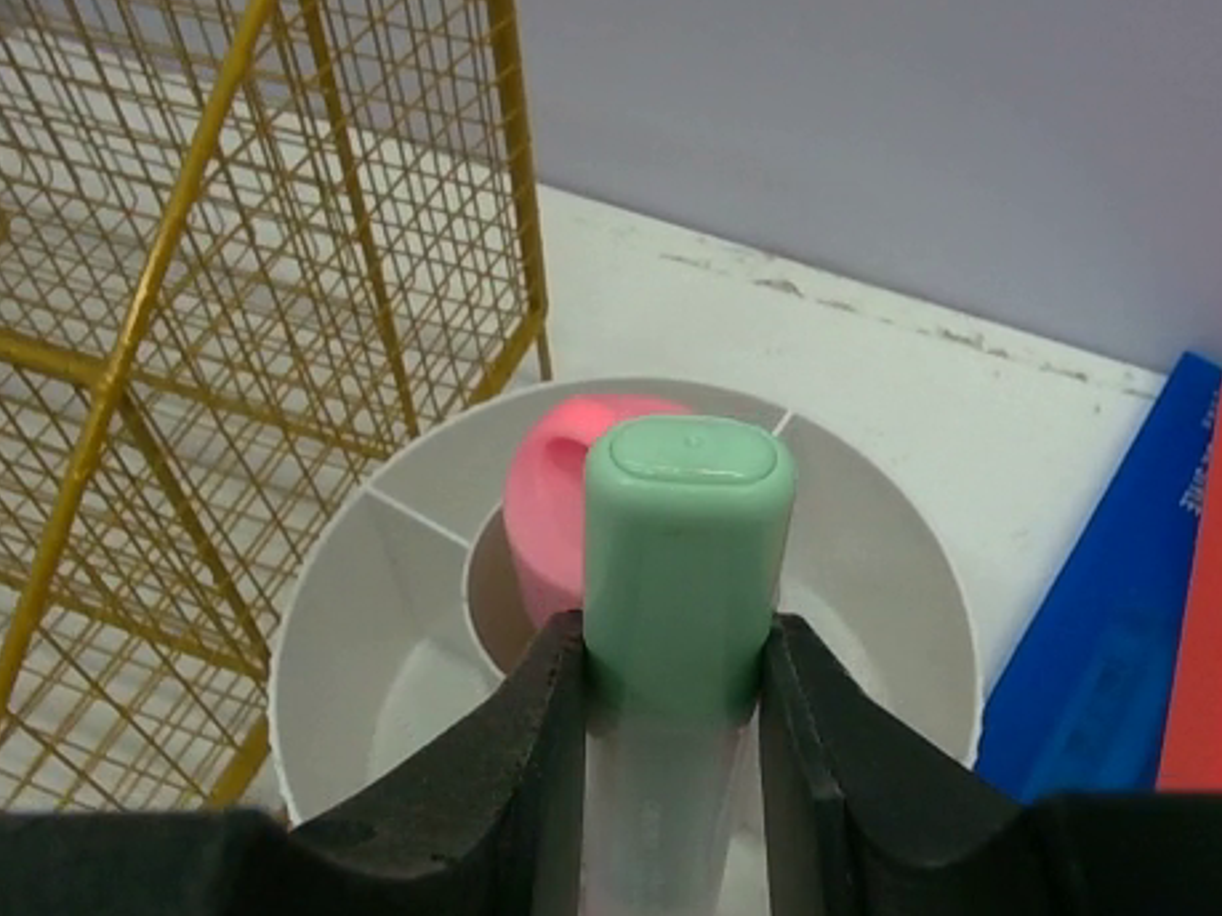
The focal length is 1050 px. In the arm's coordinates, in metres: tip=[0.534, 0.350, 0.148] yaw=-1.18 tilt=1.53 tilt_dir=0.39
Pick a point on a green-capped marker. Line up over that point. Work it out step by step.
Green-capped marker: pixel (688, 533)
Spot straight below the gripper: (670, 650)
Offset right in the image ≈ 0.003 m
Offset up in the image ≈ -0.007 m, after correcting for the viewing angle (in raw pixels, the point is above the landing spot)
Image right, in the arm's axes = (cos(yaw), sin(yaw)) = (cos(-1.18), sin(-1.18)) = (0.381, -0.925)
Image up, in the arm's axes = (-sin(yaw), cos(yaw)) = (0.925, 0.381)
Move = offset right · image right + offset up · image up = 0.003 · (0.381, -0.925) + (-0.007) · (0.925, 0.381) = (-0.005, -0.005) m
Goal = tip + move = (0.534, 0.350) + (-0.005, -0.005) = (0.529, 0.345) m
Distance to move = √((-0.005)² + (-0.005)²) = 0.007 m
Already lined up (within 0.02 m)? 0.007 < 0.02, so yes
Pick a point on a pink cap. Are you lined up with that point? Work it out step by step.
Pink cap: pixel (544, 480)
Spot straight below the gripper: (670, 650)
Offset right in the image ≈ -0.020 m
Offset up in the image ≈ 0.032 m
Image right, in the arm's axes = (cos(yaw), sin(yaw)) = (cos(-1.18), sin(-1.18)) = (0.381, -0.925)
Image up, in the arm's axes = (-sin(yaw), cos(yaw)) = (0.925, 0.381)
Move = offset right · image right + offset up · image up = -0.020 · (0.381, -0.925) + 0.032 · (0.925, 0.381) = (0.022, 0.031) m
Goal = tip + move = (0.534, 0.350) + (0.022, 0.031) = (0.556, 0.381) m
Distance to move = √(0.022² + 0.031²) = 0.038 m
Lined up (within 0.02 m)? 0.038 ≥ 0.02, so no
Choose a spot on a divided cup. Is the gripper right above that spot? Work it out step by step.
Divided cup: pixel (898, 560)
Spot straight below the gripper: (670, 650)
Offset right in the image ≈ 0.054 m
Offset up in the image ≈ 0.068 m
Image right, in the arm's axes = (cos(yaw), sin(yaw)) = (cos(-1.18), sin(-1.18)) = (0.381, -0.925)
Image up, in the arm's axes = (-sin(yaw), cos(yaw)) = (0.925, 0.381)
Move = offset right · image right + offset up · image up = 0.054 · (0.381, -0.925) + 0.068 · (0.925, 0.381) = (0.083, -0.024) m
Goal = tip + move = (0.534, 0.350) + (0.083, -0.024) = (0.617, 0.326) m
Distance to move = √(0.083² + (-0.024)²) = 0.086 m
Lined up (within 0.02 m)? 0.086 ≥ 0.02, so no
